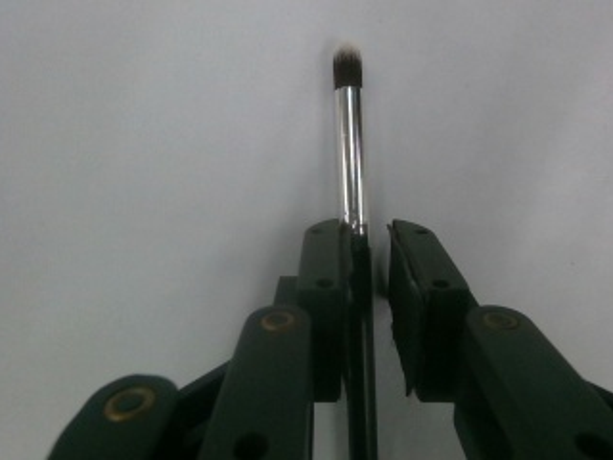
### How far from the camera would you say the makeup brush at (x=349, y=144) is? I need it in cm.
Estimated at 10.6 cm.

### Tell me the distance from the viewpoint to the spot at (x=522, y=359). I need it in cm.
That's 5.6 cm.

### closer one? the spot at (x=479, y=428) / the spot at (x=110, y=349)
the spot at (x=479, y=428)

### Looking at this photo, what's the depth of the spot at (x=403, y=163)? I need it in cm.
Roughly 11.4 cm from the viewpoint.

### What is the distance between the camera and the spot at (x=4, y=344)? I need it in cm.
Depth: 10.6 cm.

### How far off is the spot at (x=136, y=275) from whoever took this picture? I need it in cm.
About 10.9 cm.

